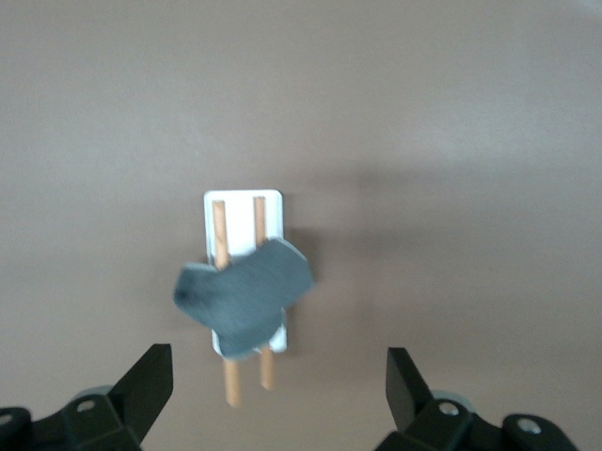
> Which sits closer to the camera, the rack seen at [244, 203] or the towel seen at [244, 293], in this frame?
the towel
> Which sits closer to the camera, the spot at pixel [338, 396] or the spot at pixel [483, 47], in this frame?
the spot at pixel [483, 47]
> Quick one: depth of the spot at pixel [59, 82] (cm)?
around 46.1 centimetres
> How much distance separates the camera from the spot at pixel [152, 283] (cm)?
around 51.6 centimetres
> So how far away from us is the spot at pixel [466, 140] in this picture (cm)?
around 51.6 centimetres
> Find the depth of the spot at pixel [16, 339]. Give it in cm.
around 51.3 centimetres
